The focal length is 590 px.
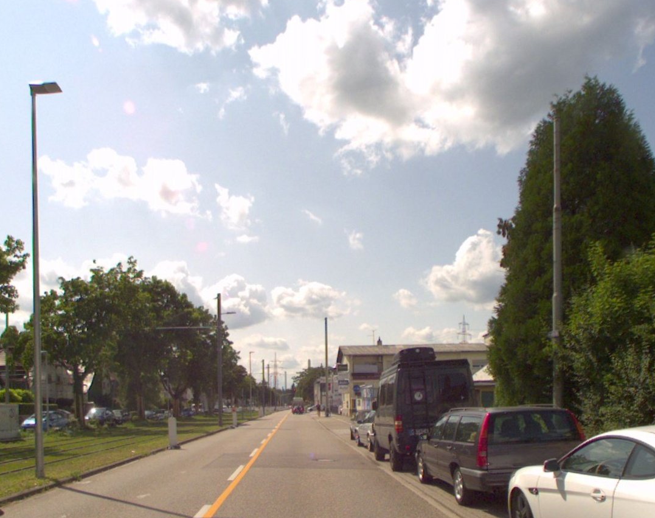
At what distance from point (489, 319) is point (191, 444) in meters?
13.0

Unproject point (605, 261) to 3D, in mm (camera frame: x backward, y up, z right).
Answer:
(-19698, -228, 8595)

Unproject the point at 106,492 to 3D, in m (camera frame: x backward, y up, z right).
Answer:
(-9.44, -3.95, -3.88)

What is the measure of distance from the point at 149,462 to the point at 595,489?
1306cm

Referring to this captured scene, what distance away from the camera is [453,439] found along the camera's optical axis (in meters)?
8.95

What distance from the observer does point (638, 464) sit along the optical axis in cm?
438

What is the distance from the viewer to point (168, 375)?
72522mm

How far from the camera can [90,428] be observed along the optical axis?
37.6 metres

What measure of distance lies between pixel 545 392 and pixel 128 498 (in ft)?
52.0

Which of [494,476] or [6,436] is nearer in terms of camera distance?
[494,476]

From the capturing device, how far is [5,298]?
940 inches

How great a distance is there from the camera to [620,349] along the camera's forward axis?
17.4 m

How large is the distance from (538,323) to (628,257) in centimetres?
417

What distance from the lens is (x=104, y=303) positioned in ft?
126

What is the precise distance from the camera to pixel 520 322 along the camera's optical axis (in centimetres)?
2228

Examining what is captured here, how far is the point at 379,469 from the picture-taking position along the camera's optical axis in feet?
44.7

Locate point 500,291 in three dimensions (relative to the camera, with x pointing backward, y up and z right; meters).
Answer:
(-24.64, -1.44, 6.83)

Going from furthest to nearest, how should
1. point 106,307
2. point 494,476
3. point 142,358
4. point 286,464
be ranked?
1. point 142,358
2. point 106,307
3. point 286,464
4. point 494,476

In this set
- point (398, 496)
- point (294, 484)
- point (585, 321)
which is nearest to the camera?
point (398, 496)

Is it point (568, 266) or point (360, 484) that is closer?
point (360, 484)

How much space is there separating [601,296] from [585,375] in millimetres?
2532

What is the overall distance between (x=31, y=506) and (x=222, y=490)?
3.04 m

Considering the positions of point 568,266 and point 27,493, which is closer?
point 27,493
